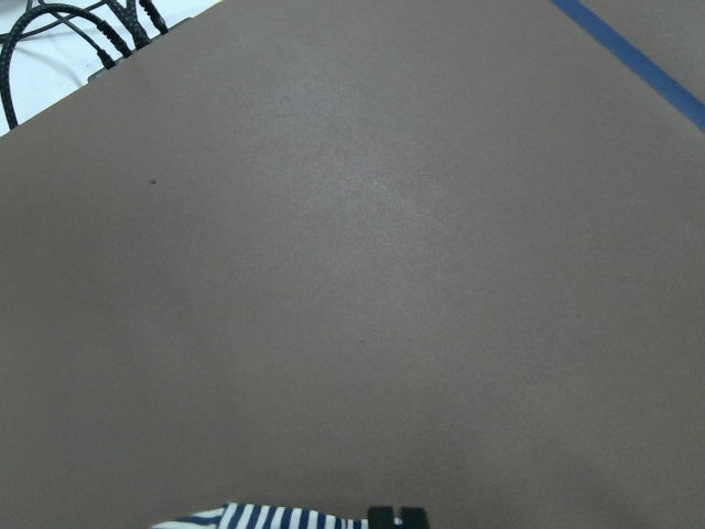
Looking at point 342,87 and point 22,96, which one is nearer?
point 342,87

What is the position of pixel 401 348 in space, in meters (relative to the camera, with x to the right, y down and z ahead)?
(0.019, 0.034, 0.203)

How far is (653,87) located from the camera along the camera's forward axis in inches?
9.05

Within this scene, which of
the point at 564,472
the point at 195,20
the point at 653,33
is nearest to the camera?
the point at 564,472

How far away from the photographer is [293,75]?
25.8 centimetres

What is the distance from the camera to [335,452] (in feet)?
0.627

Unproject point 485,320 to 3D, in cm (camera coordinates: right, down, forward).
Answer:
(5.2, 2.3, 20.2)

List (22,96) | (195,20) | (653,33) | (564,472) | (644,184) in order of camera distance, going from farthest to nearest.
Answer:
1. (22,96)
2. (195,20)
3. (653,33)
4. (644,184)
5. (564,472)

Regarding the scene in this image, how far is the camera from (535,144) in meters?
0.227

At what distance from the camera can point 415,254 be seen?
0.708 feet

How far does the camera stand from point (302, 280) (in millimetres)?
218

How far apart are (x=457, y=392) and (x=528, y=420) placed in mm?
27

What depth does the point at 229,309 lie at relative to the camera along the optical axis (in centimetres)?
21.8

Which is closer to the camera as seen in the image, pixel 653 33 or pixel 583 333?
pixel 583 333

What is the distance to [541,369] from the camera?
19.3cm

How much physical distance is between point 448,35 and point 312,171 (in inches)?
3.90

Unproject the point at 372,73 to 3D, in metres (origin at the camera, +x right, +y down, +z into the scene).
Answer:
(0.009, -0.094, 0.252)

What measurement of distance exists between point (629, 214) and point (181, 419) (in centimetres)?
20.1

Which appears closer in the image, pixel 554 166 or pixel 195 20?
pixel 554 166

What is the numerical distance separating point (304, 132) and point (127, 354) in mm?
128

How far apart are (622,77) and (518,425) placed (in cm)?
16.5

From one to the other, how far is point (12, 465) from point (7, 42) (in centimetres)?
23.2

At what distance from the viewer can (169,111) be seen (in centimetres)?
25.9
